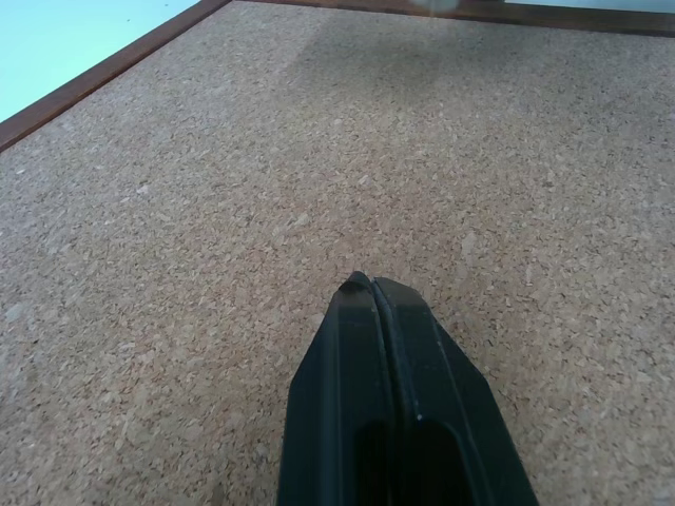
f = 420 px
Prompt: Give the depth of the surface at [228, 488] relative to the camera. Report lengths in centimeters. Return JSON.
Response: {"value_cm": 8.2}

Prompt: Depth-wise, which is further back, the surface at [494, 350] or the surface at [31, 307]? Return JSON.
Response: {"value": "surface at [31, 307]"}

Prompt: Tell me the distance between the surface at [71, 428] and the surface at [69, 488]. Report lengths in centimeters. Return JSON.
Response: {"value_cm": 1.3}

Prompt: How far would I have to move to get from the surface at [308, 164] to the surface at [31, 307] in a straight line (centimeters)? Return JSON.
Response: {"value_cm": 9.4}

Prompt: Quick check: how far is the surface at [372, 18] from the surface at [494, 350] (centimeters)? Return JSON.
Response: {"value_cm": 19.2}

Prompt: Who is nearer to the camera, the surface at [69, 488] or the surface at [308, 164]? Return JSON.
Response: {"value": "surface at [69, 488]"}

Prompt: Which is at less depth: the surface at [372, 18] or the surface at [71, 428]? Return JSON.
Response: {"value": "surface at [71, 428]"}

